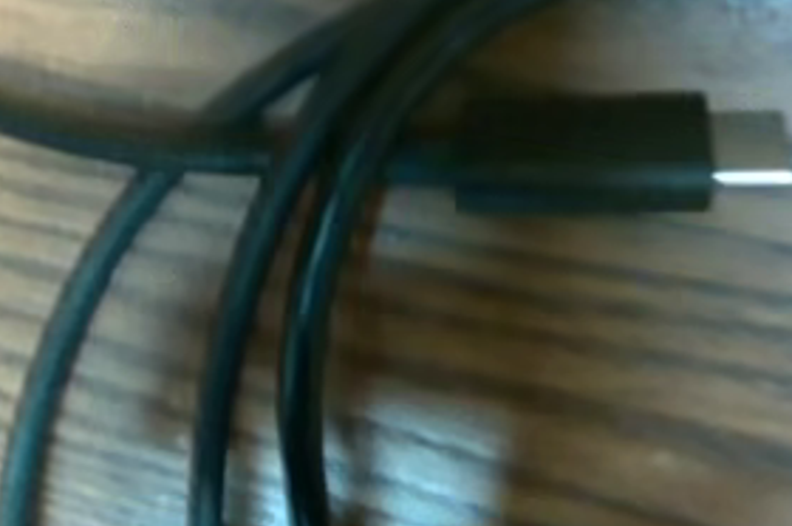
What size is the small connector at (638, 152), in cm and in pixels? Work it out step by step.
Physical size ≈ 3.2 cm
Edge pixels: (448, 157), (790, 149)
Size in the image = √((790 − 448)² + (157 − 149)²) = 342 px
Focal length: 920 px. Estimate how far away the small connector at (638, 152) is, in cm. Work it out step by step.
Distance from the camera = focal length × physical size / size in the image = 920 × 3.2 / 342 = 8.6 cm
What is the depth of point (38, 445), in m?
0.118
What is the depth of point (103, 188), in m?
0.107
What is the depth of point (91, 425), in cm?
11.6
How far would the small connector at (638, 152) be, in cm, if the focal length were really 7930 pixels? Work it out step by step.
Distance from the camera = focal length × physical size / size in the image = 7930 × 3.2 / 342 = 74.2 cm
